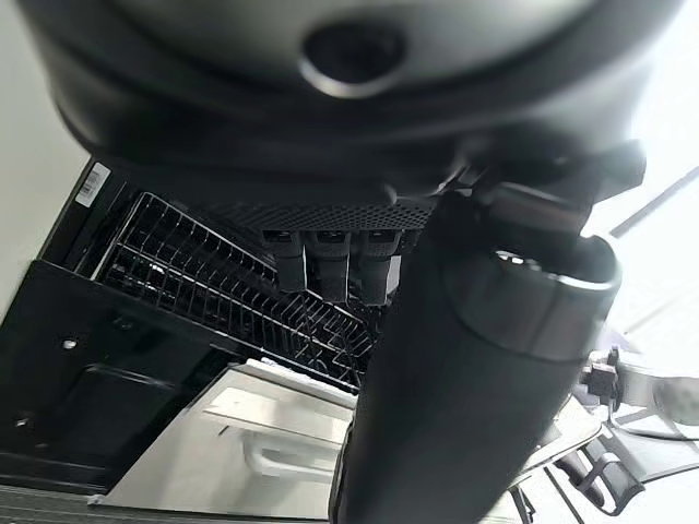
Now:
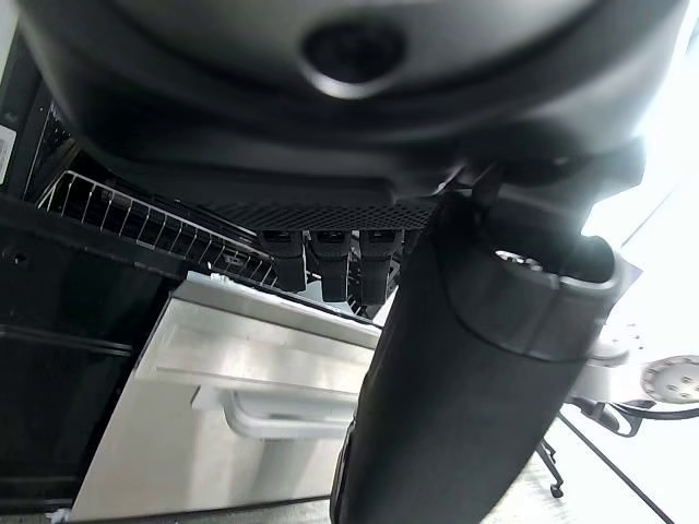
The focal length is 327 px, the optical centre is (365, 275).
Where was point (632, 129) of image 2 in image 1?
on the gripper
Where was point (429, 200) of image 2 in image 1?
on the gripper
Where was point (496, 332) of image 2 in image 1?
on the gripper
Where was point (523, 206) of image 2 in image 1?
on the gripper
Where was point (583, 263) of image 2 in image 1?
on the gripper
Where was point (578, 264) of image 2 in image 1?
on the gripper
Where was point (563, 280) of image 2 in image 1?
on the gripper
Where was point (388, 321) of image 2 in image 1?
on the gripper
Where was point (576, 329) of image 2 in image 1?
on the gripper
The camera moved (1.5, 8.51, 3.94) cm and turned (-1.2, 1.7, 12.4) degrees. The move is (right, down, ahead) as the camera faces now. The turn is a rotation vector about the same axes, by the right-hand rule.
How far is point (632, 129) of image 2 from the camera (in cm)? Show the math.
In image 1: it moves with the camera, so can't triangulate
Estimated depth ≈ 5.1 cm
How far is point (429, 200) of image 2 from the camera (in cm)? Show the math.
In image 1: it moves with the camera, so can't triangulate
Estimated depth ≈ 8.0 cm
